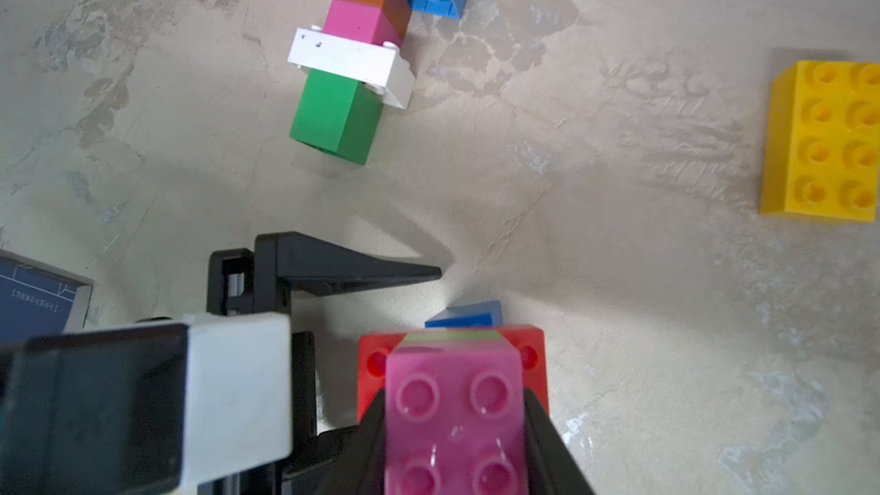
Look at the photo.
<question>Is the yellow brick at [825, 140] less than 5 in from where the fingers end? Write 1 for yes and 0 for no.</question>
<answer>0</answer>
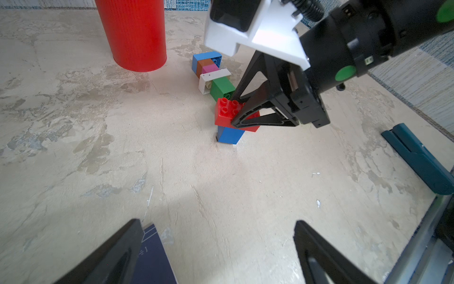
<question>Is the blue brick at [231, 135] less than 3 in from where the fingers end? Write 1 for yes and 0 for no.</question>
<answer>0</answer>
